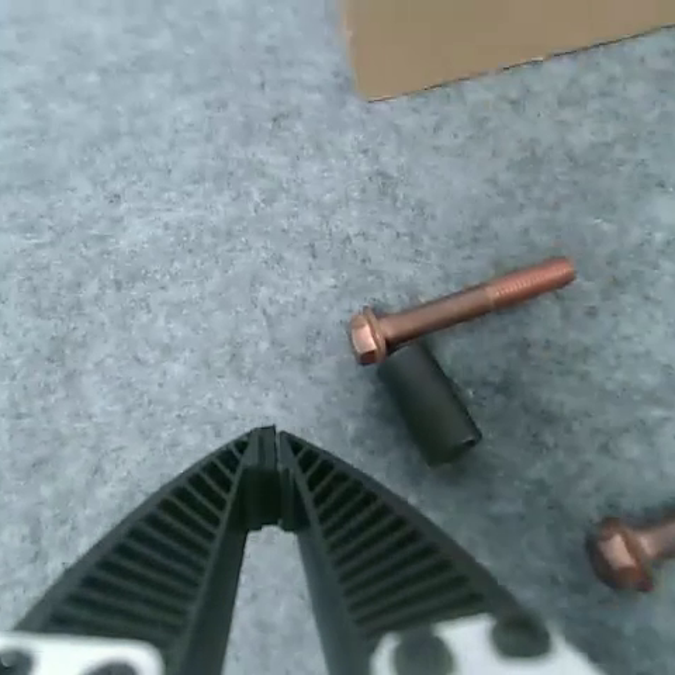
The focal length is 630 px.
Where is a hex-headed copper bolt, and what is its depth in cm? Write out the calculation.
Pixel: (376, 336)
Edge pixels: (351, 342), (561, 257)
Span in the image = √((561 - 351)² + (342 - 257)²) = 227 px
Actual span ≈ 7.3 cm
Depth = focal length × actual span / span in the image = 630 × 7.3 / 227 = 20.3 cm
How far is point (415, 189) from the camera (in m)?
0.229
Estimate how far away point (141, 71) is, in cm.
27.2
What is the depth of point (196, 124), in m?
0.257
